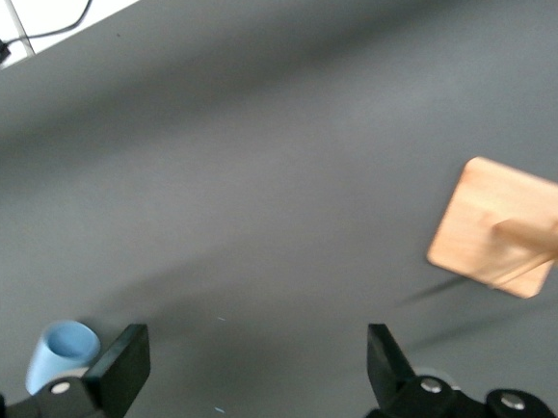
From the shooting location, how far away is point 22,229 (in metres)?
0.61

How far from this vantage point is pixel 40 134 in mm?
593

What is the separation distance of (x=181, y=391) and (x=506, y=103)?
0.66 metres

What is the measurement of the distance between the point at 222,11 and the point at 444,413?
1.905 feet

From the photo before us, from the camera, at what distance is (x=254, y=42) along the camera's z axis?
54.4cm

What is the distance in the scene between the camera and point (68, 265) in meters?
0.61

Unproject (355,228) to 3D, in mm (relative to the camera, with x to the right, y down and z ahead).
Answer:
(113, 29, 556)

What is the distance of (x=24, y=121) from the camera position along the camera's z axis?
594 mm

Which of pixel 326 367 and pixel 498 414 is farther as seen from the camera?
pixel 326 367

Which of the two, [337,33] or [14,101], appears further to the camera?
[14,101]

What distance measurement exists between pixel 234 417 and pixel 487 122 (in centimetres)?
59.5

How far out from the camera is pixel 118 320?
0.61m

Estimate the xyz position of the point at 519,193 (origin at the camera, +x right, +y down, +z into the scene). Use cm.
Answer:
(33.3, -2.2, 51.5)

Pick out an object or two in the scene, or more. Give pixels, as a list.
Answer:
- cup (62,353)

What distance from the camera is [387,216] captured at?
0.55m

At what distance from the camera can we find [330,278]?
56.8 cm

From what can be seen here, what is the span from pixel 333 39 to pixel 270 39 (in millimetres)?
92

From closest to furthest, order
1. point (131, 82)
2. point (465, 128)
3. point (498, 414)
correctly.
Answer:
point (498, 414), point (465, 128), point (131, 82)
